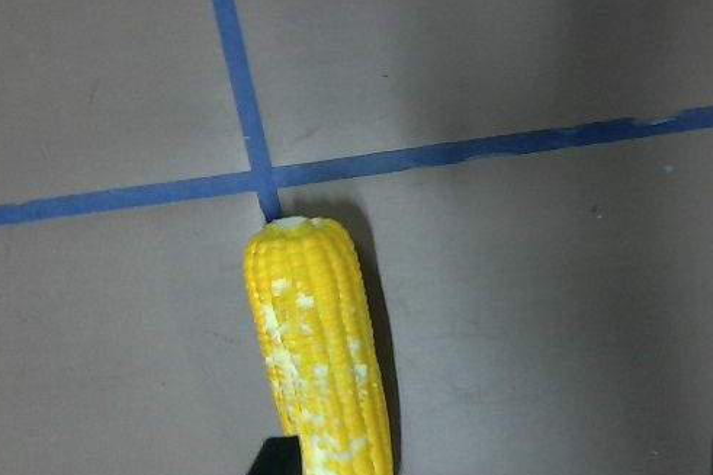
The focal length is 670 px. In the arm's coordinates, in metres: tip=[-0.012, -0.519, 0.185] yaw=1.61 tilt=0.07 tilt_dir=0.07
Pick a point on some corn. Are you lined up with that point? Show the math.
Corn: pixel (305, 286)
Going straight down, the gripper lands at: (476, 266)
Gap right in the picture ≈ -0.072 m
Gap up in the picture ≈ 0.007 m, after correcting for the viewing angle (in raw pixels, the point is below the landing spot)
Picture right, in the arm's axes = (cos(yaw), sin(yaw)) = (cos(1.61), sin(1.61)) = (-0.039, 0.999)
Picture up, in the arm's axes = (-sin(yaw), cos(yaw)) = (-0.999, -0.039)
Move = gap right × picture right + gap up × picture up = -0.072 × (-0.039, 0.999) + 0.007 × (-0.999, -0.039) = (-0.004, -0.072) m
Target = tip + move = (-0.012, -0.519) + (-0.004, -0.072) = (-0.016, -0.591) m
Distance to move = √((-0.004)² + (-0.072)²) = 0.072 m
Lined up (within 0.02 m)? 0.072 ≥ 0.02, so no
